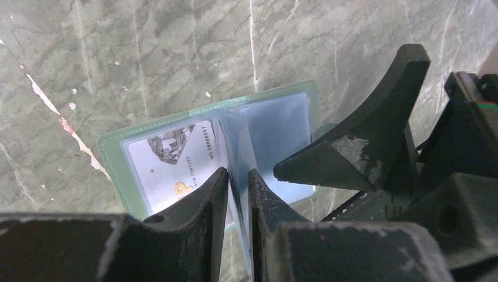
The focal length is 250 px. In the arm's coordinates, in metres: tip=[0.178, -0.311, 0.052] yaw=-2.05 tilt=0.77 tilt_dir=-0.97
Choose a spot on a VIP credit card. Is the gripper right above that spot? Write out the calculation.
VIP credit card: at (175, 155)
Spot straight below the gripper: (215, 153)
Offset right in the image ≈ -0.029 m
Offset up in the image ≈ 0.001 m
Image right, in the arm's axes = (cos(yaw), sin(yaw)) = (cos(-2.05), sin(-2.05)) = (-0.461, -0.887)
Image up, in the arm's axes = (-sin(yaw), cos(yaw)) = (0.887, -0.461)
Move = offset right × image right + offset up × image up = -0.029 × (-0.461, -0.887) + 0.001 × (0.887, -0.461) = (0.014, 0.025) m
New position = tip + move = (0.178, -0.311) + (0.014, 0.025) = (0.192, -0.286) m
Distance to move = √(0.014² + 0.025²) = 0.029 m
Lined up (within 0.02 m)? 0.029 ≥ 0.02, so no
